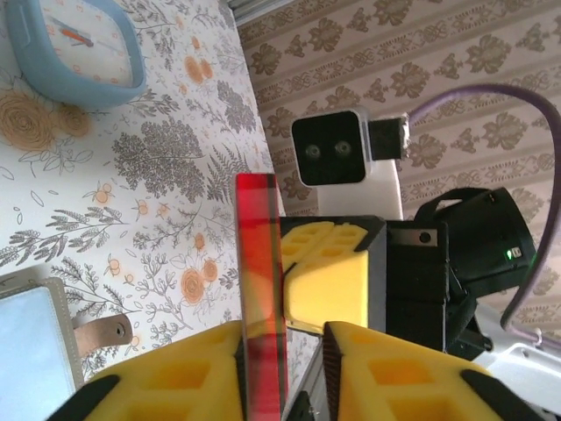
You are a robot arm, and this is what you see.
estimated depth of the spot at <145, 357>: 0.070 m
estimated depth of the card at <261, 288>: 0.083 m
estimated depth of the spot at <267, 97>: 0.751 m
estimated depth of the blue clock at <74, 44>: 0.264 m
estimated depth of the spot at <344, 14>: 0.672 m
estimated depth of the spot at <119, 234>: 0.306 m
